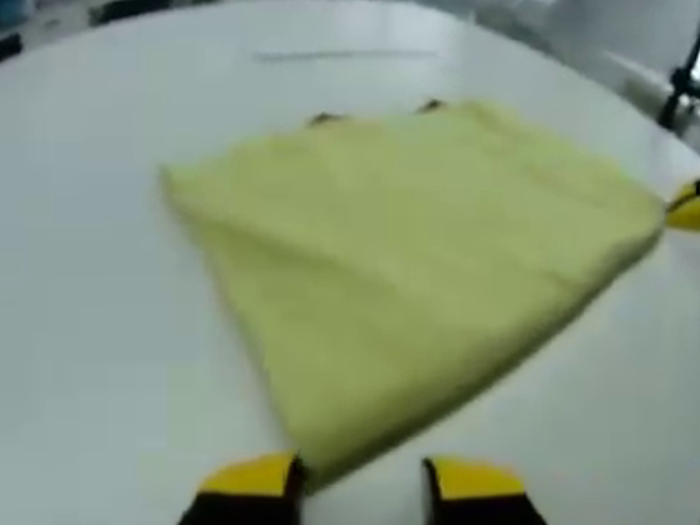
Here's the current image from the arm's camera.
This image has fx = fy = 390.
Please tell me the depth of the surface at (x=33, y=213) as seen from the camera. Round it. Reply in plain English.
Answer:
Depth: 20 cm.
In this photo, does the surface at (x=553, y=197) lie less than 10 cm from the point the shot was taken from?
Answer:
Nope.
Which is more close to camera, the surface at (x=199, y=182) or the surface at (x=526, y=292)? Reply in plain English.
Answer:
The surface at (x=526, y=292) is in front.
Compared to the surface at (x=304, y=522), how much farther from the lens is the surface at (x=522, y=265)? Round it. Reply in plain English.
Answer:
10 cm more distance.
How far from the surface at (x=522, y=265) is the surface at (x=33, y=213)? Round it. Reply in plain English.
Answer:
Somewhere around 31 cm.
